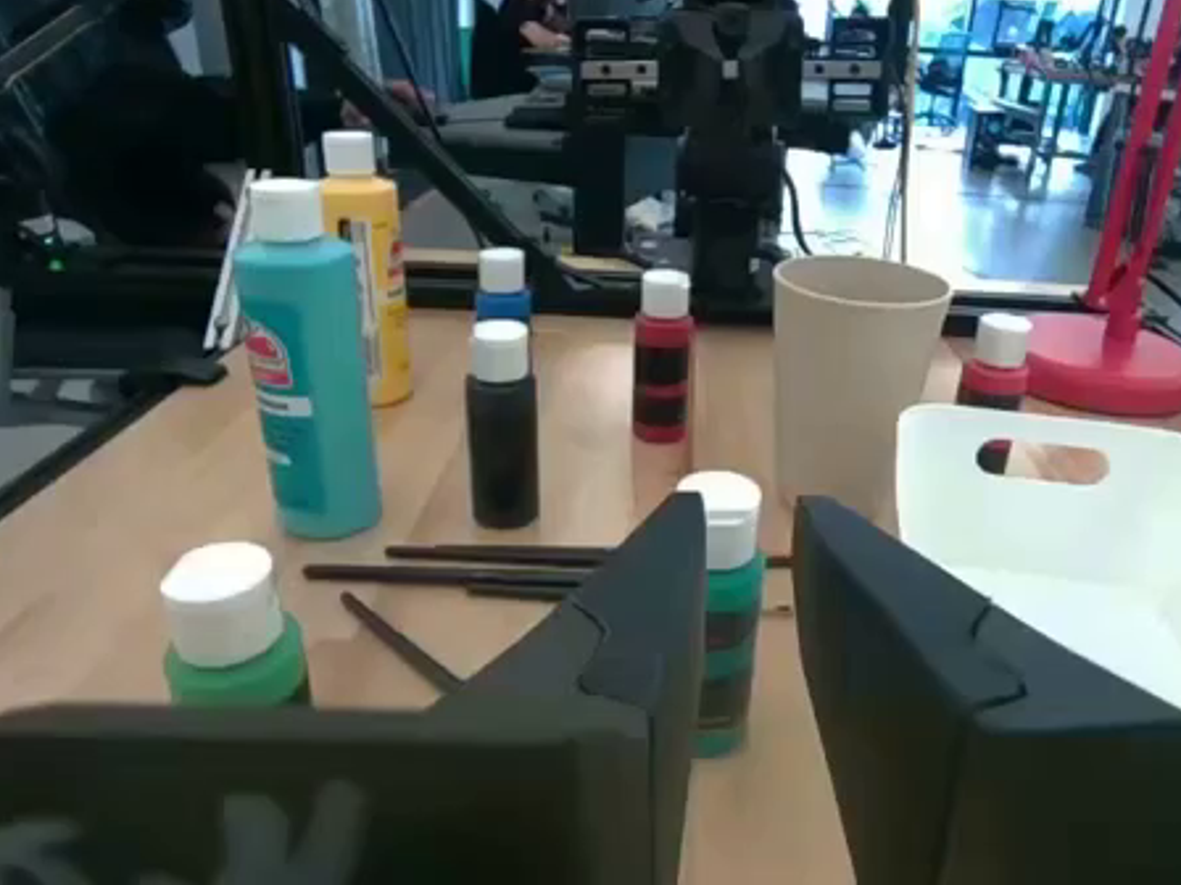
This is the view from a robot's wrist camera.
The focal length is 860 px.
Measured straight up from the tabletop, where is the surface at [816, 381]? 7.3 centimeters
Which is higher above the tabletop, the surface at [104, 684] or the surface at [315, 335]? The surface at [315, 335]
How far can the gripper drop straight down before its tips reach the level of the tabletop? 17.8 centimeters
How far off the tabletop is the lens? 24.3 centimeters
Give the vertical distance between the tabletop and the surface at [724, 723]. 1.7 centimeters
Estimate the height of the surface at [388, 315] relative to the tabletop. 5.6 centimeters
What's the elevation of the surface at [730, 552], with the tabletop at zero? 8.5 centimeters
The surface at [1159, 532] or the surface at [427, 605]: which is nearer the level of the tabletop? The surface at [427, 605]
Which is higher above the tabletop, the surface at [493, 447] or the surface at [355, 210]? The surface at [355, 210]
